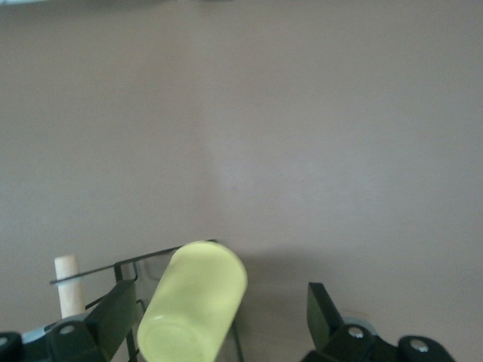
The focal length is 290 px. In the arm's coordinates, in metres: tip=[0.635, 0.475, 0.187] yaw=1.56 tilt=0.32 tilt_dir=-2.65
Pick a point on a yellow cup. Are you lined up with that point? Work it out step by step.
Yellow cup: at (195, 305)
Where the gripper would land: (237, 275)
Error right in the image ≈ -0.019 m
Error up in the image ≈ -0.011 m
Image right, in the arm's axes = (cos(yaw), sin(yaw)) = (cos(1.56), sin(1.56)) = (0.011, 1.000)
Image up, in the arm's axes = (-sin(yaw), cos(yaw)) = (-1.000, 0.011)
Move = error right × image right + error up × image up = -0.019 × (0.011, 1.000) + (-0.011) × (-1.000, 0.011) = (0.011, -0.019) m
Goal = tip + move = (0.635, 0.475) + (0.011, -0.019) = (0.646, 0.456) m
Distance to move = √(0.011² + (-0.019)²) = 0.022 m
Lined up (within 0.02 m)? 0.022 ≥ 0.02, so no
